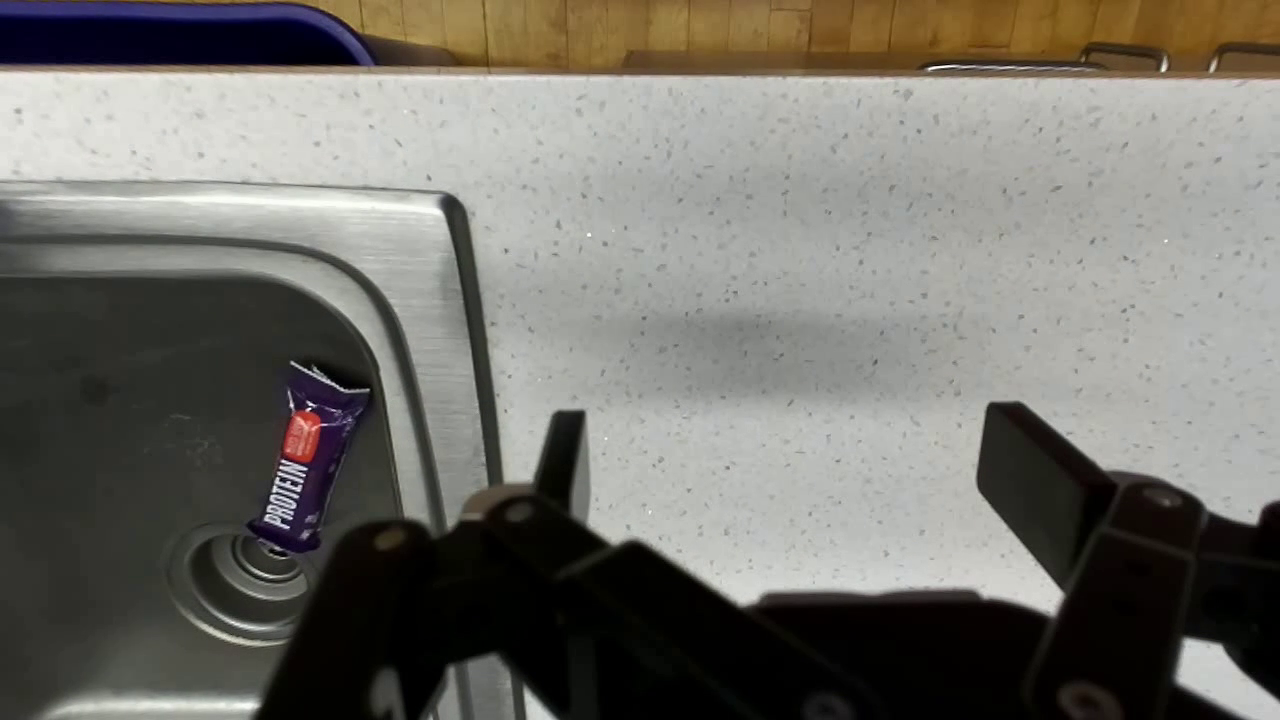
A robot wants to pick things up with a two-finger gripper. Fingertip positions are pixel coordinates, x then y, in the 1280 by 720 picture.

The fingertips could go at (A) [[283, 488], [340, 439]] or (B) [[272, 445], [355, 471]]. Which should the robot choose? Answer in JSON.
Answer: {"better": "B", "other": "too_narrow"}

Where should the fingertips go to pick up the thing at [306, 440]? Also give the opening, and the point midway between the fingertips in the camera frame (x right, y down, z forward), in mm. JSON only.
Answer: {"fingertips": [[270, 443], [357, 472]], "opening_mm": 58, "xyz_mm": [-221, 71, 485]}

